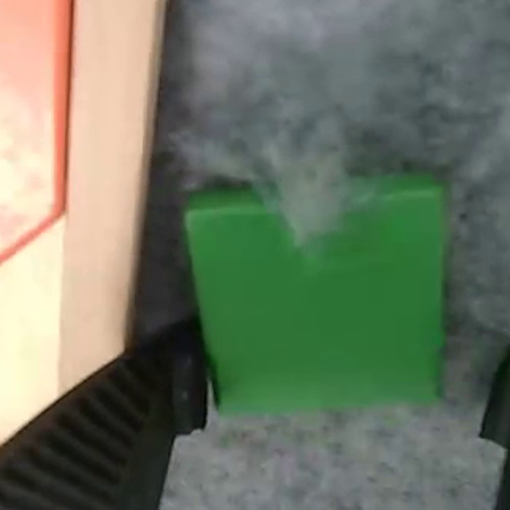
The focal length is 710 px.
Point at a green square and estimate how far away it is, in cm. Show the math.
Location: (327, 323)
Opposite edges: (200, 306), (442, 286)
Size in the image = sqrt((442 - 200)^2 + (306 - 286)^2) = 243 px
Physical size ≈ 3.6 cm
Depth = focal length * physical size / size in the image = 710 * 3.6 / 243 = 10.5 cm
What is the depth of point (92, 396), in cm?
9.9
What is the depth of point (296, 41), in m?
0.093
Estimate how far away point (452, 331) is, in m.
0.113
